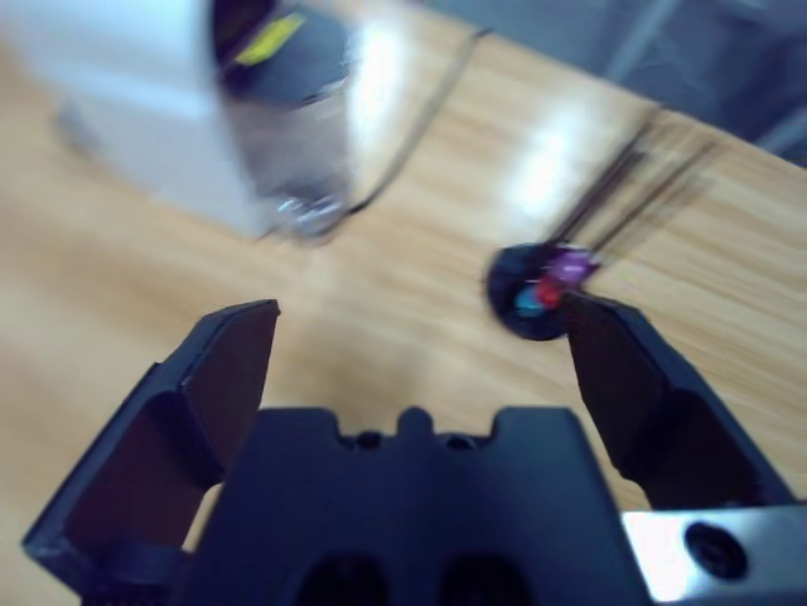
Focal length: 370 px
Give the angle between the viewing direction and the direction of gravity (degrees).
Approximately 23 deg.
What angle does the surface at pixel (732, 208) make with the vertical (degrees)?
Approximately 90 deg.
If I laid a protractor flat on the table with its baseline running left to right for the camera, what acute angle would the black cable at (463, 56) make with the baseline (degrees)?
Approximately 61 deg.
